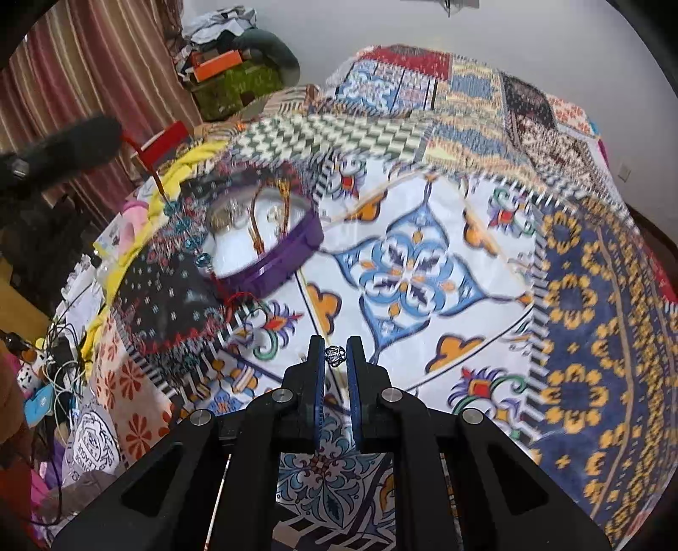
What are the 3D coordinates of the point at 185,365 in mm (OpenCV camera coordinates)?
(-104, 61, 160)

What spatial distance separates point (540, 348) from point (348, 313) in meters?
0.13

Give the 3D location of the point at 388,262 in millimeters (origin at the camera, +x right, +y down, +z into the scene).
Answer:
(43, -13, 190)

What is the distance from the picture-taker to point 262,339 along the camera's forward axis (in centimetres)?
16.8

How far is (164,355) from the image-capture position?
16.5 cm

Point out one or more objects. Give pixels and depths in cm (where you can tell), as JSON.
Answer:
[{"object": "small silver ring", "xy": [336, 355]}, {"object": "patchwork bedspread", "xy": [423, 270], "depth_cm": 18.0}]

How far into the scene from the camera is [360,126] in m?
0.26

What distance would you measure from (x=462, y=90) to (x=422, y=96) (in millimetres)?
111

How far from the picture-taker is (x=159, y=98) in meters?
1.12

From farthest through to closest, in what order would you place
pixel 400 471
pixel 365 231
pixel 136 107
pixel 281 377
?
pixel 136 107
pixel 365 231
pixel 281 377
pixel 400 471

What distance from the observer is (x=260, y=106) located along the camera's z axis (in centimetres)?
92.8

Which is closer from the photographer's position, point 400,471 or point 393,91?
point 400,471

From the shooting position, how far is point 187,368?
159 mm

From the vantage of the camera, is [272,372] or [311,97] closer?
[272,372]

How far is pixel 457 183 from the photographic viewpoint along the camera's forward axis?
0.615 feet

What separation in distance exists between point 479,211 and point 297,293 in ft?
0.51

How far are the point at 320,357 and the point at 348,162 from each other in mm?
189

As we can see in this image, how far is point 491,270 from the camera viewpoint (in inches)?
6.44
